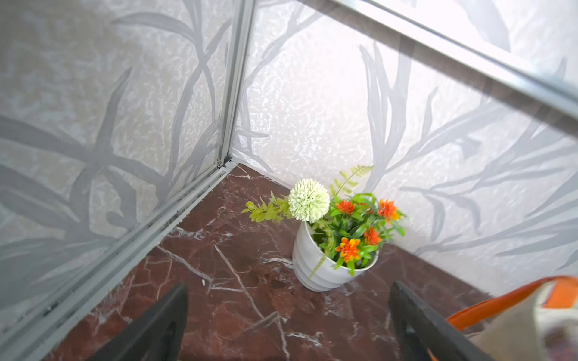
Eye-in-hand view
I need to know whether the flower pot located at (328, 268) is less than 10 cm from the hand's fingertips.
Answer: no
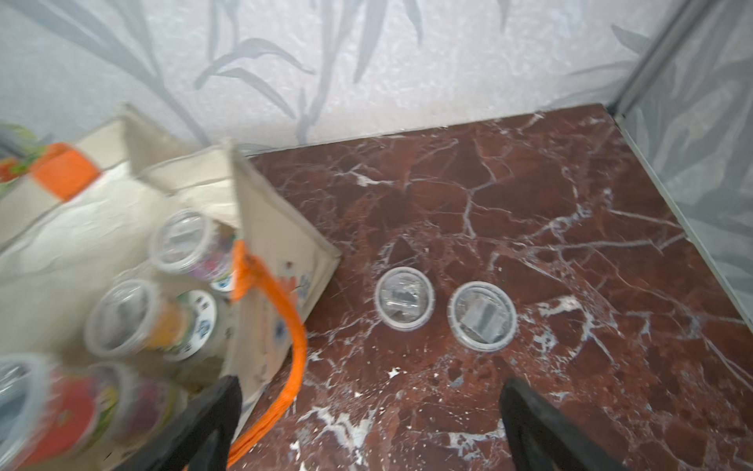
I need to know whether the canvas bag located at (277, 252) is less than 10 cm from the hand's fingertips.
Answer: no
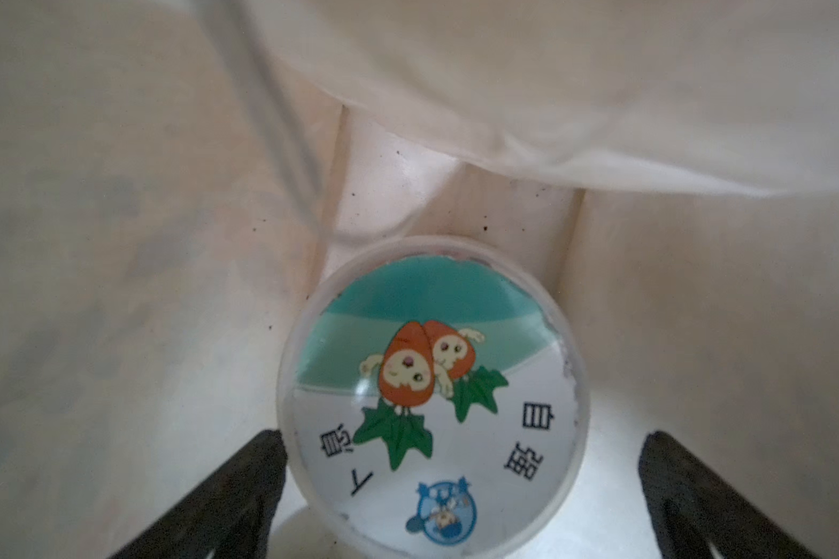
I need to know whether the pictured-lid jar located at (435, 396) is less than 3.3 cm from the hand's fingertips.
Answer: yes
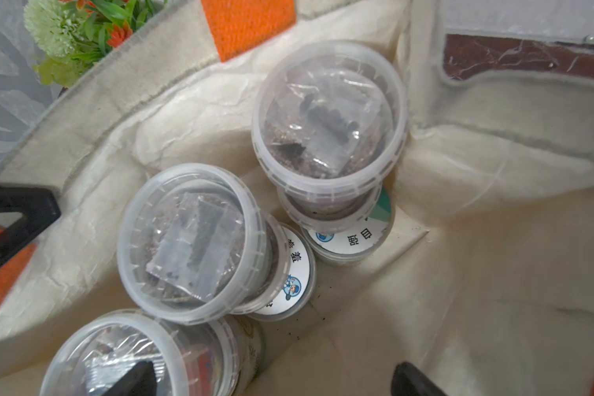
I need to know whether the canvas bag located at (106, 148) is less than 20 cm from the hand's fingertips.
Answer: yes
